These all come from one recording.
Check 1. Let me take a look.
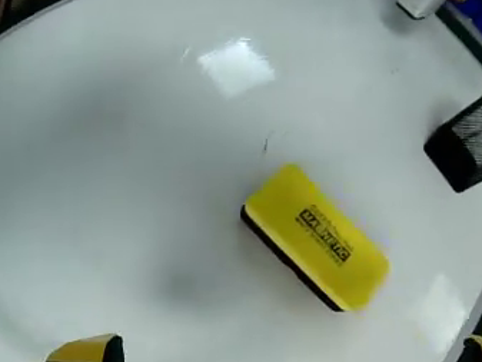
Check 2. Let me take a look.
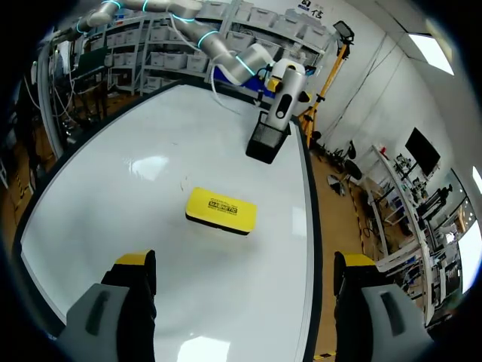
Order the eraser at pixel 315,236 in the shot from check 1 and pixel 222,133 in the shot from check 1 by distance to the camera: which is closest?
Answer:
the eraser at pixel 315,236 in the shot from check 1
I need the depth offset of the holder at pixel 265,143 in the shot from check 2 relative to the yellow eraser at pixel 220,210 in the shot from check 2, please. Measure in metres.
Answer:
0.115 metres
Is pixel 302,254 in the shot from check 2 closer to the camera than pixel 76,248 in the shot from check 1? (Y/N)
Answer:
N
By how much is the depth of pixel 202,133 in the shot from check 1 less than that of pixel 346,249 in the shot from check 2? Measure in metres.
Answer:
1.047 metres
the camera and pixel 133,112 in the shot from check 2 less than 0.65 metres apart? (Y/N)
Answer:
Y
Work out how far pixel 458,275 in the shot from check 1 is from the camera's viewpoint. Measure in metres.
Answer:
0.231 metres
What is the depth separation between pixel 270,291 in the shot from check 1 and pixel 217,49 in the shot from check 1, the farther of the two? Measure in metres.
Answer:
0.083 metres
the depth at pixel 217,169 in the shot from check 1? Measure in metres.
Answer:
0.229 metres
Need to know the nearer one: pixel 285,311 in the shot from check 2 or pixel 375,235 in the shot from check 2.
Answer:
pixel 285,311 in the shot from check 2
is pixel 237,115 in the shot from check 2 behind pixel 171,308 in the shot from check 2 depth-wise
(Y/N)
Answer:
Y
